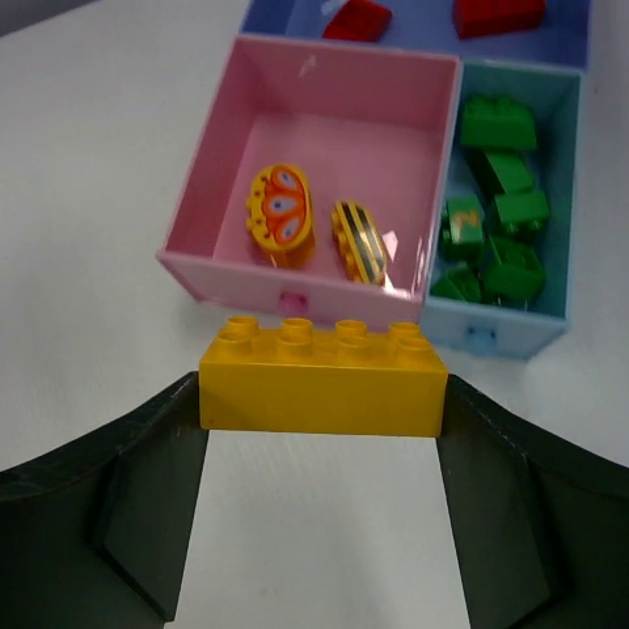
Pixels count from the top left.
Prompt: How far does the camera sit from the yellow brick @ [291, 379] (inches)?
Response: Around 5.1 in.

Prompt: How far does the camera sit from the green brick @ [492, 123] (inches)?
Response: Around 12.8 in.

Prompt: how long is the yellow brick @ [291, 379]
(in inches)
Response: Around 2.4 in.

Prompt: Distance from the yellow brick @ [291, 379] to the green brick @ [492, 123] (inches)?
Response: Around 10.4 in.

